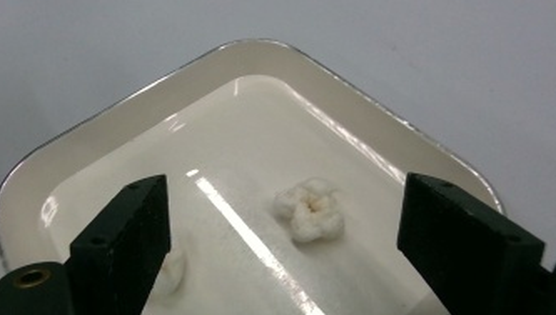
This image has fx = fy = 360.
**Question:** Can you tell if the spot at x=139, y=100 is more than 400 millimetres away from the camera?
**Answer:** no

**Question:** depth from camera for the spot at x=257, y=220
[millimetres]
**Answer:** Relative to the camera, the spot at x=257, y=220 sits at a depth of 142 millimetres.

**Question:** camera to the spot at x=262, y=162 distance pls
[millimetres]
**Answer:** The estimated depth of the spot at x=262, y=162 from the camera is 160 millimetres.

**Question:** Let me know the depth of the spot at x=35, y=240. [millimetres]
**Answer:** The spot at x=35, y=240 lies at roughly 139 millimetres from the camera.

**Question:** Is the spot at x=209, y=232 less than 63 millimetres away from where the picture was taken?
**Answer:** no

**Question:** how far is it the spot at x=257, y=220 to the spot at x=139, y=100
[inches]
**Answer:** The spot at x=139, y=100 lies at a distance from the spot at x=257, y=220 of about 3.2 inches.

